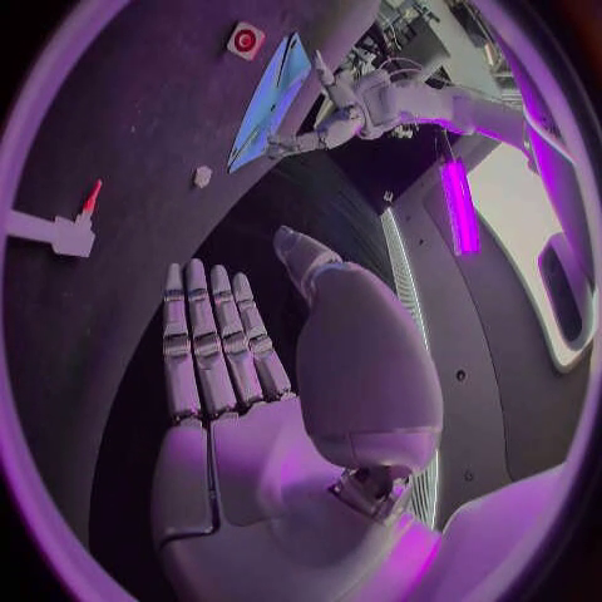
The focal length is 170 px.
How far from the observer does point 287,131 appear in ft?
1.433

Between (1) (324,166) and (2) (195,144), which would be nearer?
(2) (195,144)

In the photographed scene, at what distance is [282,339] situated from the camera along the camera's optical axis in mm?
763

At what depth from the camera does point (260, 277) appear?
81.9 centimetres

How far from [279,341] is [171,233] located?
61.6cm

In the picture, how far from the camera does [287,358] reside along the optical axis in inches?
28.72

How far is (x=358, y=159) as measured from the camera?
83.39 inches

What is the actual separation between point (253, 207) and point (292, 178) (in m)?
0.599

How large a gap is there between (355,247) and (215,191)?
1.425 meters

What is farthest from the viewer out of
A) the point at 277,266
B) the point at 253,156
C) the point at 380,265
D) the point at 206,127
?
the point at 380,265

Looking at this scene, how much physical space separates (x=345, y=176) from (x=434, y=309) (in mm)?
1904

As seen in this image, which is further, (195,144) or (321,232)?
(321,232)

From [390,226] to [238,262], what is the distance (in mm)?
2294

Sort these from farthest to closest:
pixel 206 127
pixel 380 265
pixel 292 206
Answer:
pixel 380 265, pixel 292 206, pixel 206 127

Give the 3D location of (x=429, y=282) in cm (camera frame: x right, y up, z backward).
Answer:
(135.1, 14.1, -140.5)

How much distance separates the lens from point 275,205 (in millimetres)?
1093

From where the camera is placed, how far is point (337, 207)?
1603 millimetres

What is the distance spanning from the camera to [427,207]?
1665 millimetres

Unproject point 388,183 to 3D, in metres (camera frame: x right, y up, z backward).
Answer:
(1.417, 1.446, -2.160)

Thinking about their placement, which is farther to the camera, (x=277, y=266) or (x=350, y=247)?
(x=350, y=247)

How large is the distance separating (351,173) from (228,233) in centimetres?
228.8

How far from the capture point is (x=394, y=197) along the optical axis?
2.238 m

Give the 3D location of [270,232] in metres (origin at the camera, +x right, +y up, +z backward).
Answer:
(-0.157, 0.322, -0.968)
